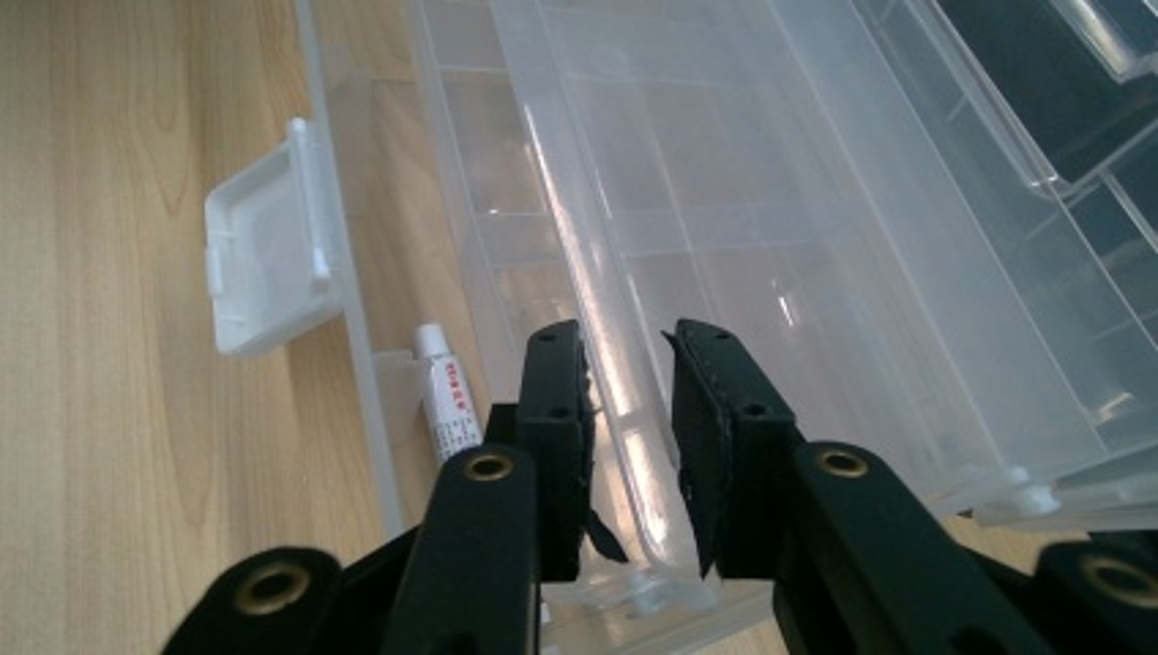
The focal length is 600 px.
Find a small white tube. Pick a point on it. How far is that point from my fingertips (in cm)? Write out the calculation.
Where the fingertips would meet: at (624, 362), depth ≈ 11.2 cm
Small white tube: at (449, 405), depth ≈ 25.3 cm
Forward = object depth − fingertip depth = 25.3 − 11.2 = 14.1 cm
Right of the fingertips ≈ -6.3 cm
Down from the fingertips ≈ 2.6 cm
Total distance = √(forward² + right² + down²) = √(14.1² + (-6.3)² + 2.6²) = 15.7 cm
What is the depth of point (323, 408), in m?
0.256
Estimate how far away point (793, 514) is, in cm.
6.8
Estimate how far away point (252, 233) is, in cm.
21.1
